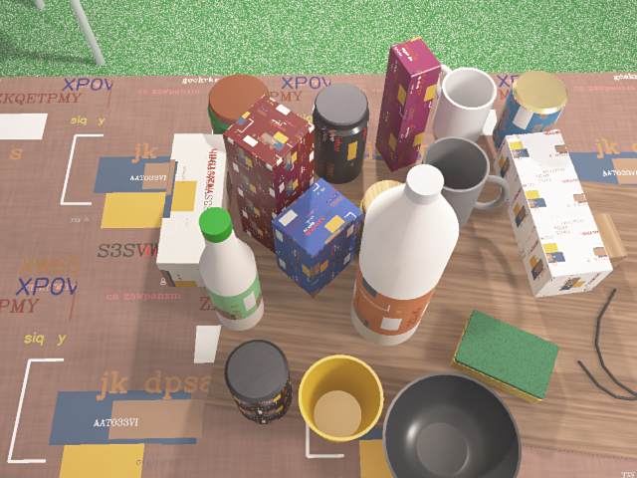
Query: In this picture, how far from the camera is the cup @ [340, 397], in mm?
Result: ~722 millimetres
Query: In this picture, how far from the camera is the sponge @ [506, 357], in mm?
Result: ~719 millimetres
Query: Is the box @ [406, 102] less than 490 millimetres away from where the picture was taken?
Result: nope
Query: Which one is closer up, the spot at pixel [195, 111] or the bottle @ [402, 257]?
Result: the bottle @ [402, 257]
